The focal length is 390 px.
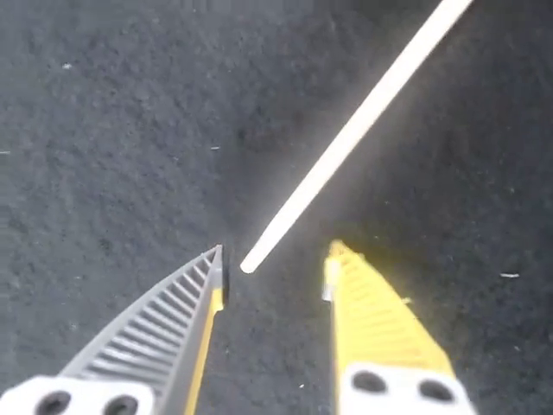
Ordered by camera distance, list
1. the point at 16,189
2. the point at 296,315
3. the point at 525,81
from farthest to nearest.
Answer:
the point at 16,189 > the point at 296,315 > the point at 525,81

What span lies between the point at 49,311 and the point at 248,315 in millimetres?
91

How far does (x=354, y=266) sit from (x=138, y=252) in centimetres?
8.5

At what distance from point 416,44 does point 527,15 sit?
0.028 metres

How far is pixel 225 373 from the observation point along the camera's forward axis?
15.0cm

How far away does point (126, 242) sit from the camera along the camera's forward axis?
0.502ft

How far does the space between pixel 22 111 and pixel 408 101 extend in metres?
0.146

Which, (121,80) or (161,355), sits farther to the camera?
(121,80)

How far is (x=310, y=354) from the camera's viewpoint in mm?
138

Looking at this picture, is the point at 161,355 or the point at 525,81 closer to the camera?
the point at 161,355

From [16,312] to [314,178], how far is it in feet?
0.486

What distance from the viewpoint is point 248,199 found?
0.136 metres

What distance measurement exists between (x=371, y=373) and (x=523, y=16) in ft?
0.325

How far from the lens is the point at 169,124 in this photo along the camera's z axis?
5.51 inches

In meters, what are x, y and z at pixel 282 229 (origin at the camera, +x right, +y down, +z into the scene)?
(0.005, 0.009, 0.134)

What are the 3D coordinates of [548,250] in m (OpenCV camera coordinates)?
(0.080, 0.014, 0.112)

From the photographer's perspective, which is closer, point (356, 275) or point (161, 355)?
point (161, 355)

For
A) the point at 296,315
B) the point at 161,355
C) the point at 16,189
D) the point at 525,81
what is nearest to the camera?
the point at 161,355

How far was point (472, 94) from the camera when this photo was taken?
11.0 centimetres

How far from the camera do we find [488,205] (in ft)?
0.374

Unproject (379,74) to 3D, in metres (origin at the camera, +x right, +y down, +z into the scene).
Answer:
(0.033, -0.038, 0.117)

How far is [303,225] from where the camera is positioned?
5.16 inches

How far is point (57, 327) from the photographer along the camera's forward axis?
170 mm
